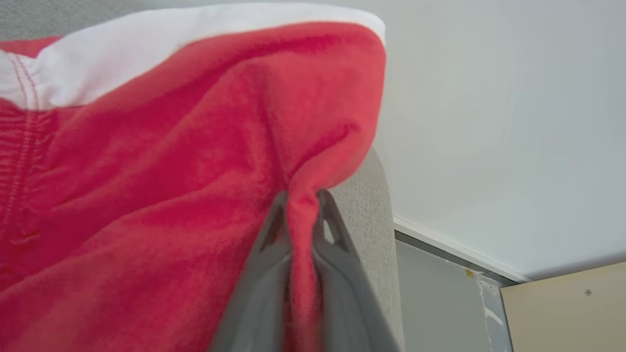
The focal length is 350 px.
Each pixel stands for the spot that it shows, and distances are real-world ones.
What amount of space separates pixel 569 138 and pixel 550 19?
18.9 centimetres

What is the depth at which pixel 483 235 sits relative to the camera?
662 mm

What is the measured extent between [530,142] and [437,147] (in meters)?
0.122

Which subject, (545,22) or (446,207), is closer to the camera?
(545,22)

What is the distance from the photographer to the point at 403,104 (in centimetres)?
43.4

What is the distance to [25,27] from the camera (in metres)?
0.170

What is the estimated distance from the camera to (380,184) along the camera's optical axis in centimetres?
30.9

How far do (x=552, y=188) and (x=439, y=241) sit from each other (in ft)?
0.775

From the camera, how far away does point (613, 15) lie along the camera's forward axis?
32.4 cm

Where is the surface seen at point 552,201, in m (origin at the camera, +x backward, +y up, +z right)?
(-0.558, -0.042, 0.401)

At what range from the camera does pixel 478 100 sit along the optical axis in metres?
0.420

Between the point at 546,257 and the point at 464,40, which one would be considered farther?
the point at 546,257

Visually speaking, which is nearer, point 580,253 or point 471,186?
point 471,186

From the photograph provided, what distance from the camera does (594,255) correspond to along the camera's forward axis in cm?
68.8

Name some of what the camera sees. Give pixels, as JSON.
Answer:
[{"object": "red garment", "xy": [112, 191]}, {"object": "white band", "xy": [182, 38]}]

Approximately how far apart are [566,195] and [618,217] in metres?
0.131

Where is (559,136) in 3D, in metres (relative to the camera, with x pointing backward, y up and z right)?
(-0.447, 0.053, 0.329)

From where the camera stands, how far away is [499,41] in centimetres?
35.9
